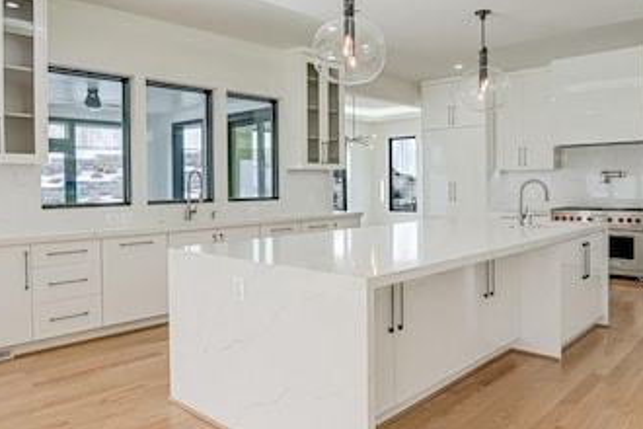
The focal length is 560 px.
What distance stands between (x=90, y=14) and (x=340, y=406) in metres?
3.96

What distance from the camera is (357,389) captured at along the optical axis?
2.02 meters

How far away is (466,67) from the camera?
667 cm

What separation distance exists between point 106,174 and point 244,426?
9.82 ft

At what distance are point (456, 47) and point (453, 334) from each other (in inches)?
143

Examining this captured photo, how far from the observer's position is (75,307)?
13.5 ft

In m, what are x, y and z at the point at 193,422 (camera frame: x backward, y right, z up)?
(-2.79, -0.61, -1.00)

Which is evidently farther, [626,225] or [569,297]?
[626,225]

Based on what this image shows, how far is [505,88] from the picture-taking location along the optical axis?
12.6 feet

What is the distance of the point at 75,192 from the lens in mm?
4651

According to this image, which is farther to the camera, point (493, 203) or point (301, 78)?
point (493, 203)

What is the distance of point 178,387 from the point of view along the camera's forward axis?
2.99m

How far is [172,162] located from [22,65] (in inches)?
60.5

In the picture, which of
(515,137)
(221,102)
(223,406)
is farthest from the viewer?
(515,137)

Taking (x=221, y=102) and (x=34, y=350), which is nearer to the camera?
(x=34, y=350)

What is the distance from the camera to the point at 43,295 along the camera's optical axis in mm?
3969

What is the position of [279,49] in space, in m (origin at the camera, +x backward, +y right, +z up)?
(-6.02, -0.44, 1.79)

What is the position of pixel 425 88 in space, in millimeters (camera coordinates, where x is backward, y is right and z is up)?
(-7796, 1496, 1794)

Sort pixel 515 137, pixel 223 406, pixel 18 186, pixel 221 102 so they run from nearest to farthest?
pixel 223 406
pixel 18 186
pixel 221 102
pixel 515 137

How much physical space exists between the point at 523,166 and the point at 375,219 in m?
4.42

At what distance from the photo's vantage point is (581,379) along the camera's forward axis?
314 cm

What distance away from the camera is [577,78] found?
6.34 m

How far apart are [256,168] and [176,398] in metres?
3.29
